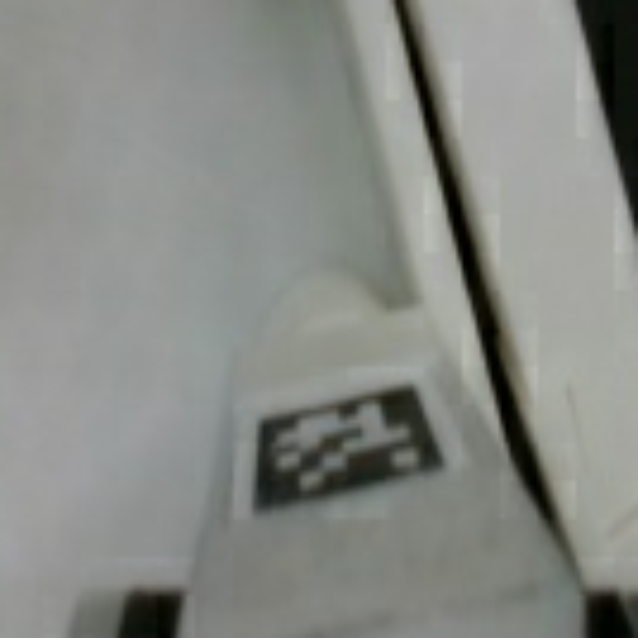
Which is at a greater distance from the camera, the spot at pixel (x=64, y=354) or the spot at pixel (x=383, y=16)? Of the spot at pixel (x=64, y=354) and the spot at pixel (x=383, y=16), the camera is farther from the spot at pixel (x=64, y=354).
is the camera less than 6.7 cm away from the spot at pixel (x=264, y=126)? No
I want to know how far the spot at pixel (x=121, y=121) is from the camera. The spot at pixel (x=121, y=121) sits 14.1 cm from the camera.
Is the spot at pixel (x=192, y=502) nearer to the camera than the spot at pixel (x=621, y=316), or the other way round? For the spot at pixel (x=621, y=316) versus the spot at pixel (x=192, y=502), closer to the camera is the spot at pixel (x=621, y=316).
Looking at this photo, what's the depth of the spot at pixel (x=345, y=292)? The image puts the spot at pixel (x=345, y=292) at a depth of 14.2 cm.
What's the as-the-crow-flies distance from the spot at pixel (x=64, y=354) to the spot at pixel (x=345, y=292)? Measured point to point, the spot at pixel (x=64, y=354) and the spot at pixel (x=345, y=292) are 5.5 cm apart.
